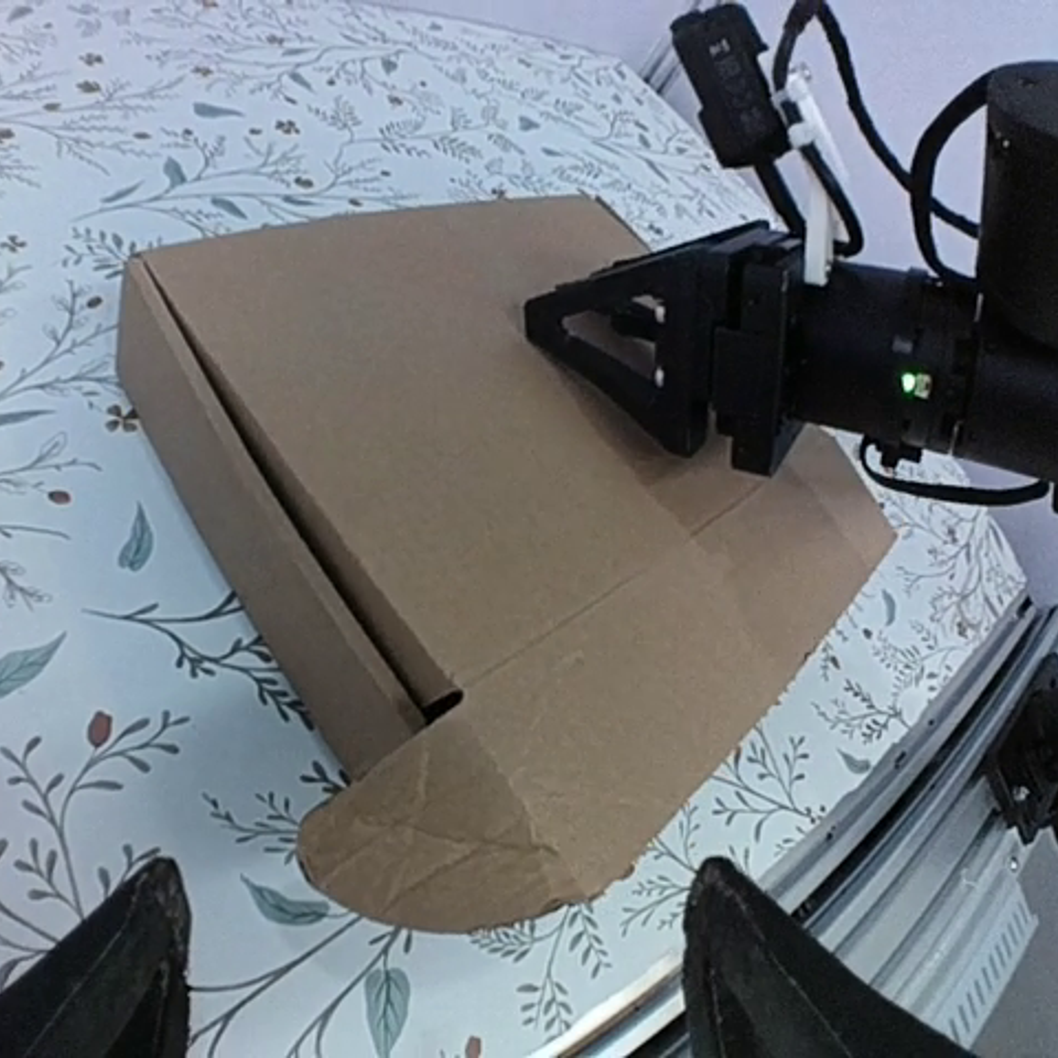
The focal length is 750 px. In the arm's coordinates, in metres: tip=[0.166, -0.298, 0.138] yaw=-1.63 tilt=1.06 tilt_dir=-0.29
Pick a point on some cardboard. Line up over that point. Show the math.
Cardboard: at (527, 616)
Spot straight below the gripper: (257, 925)
Gap right in the picture: about 0.052 m
Gap up in the picture: about 0.082 m
Picture right, in the arm's axes = (cos(yaw), sin(yaw)) = (cos(-1.63), sin(-1.63)) = (-0.059, -0.998)
Picture up, in the arm's axes = (-sin(yaw), cos(yaw)) = (0.998, -0.059)
Move = gap right * picture right + gap up * picture up = 0.052 * (-0.059, -0.998) + 0.082 * (0.998, -0.059) = (0.079, -0.057) m
New position = tip + move = (0.166, -0.298) + (0.079, -0.057) = (0.245, -0.355) m
Distance to move = sqrt(0.079^2 + (-0.057)^2) = 0.097 m
Already lined up (within 0.02 m)? 0.097 >= 0.02, so no
